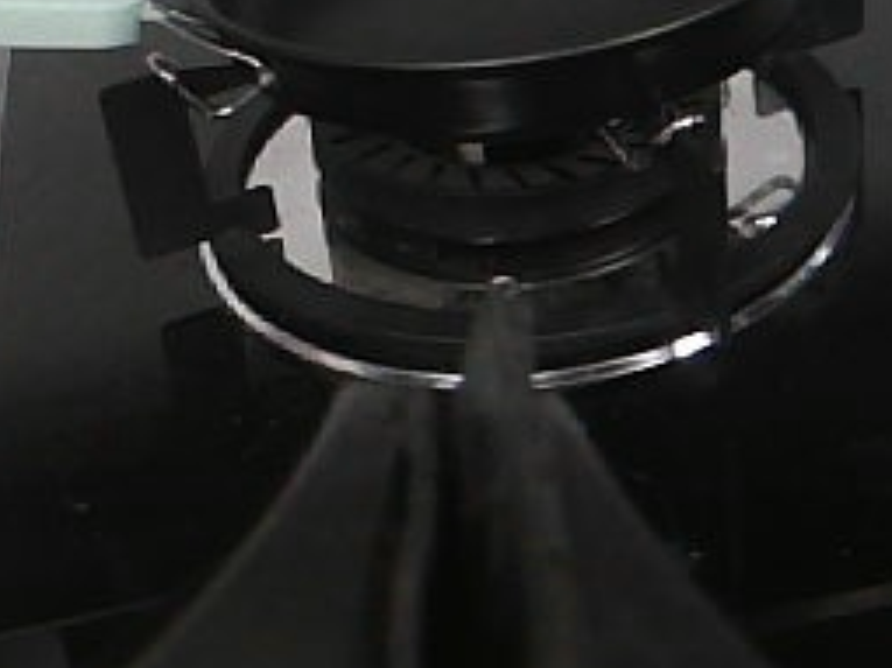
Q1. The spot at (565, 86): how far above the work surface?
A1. 8.2 cm.

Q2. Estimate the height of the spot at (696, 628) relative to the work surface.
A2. 19.9 cm.

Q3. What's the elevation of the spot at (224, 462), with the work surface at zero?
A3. 0.0 cm.

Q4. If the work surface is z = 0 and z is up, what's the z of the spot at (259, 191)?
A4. 2.7 cm.

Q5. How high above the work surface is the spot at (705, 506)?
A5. 0.0 cm.

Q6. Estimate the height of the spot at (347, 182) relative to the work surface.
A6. 3.1 cm.

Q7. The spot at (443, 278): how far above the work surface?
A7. 1.7 cm.

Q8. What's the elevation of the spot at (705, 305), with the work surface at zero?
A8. 1.6 cm.

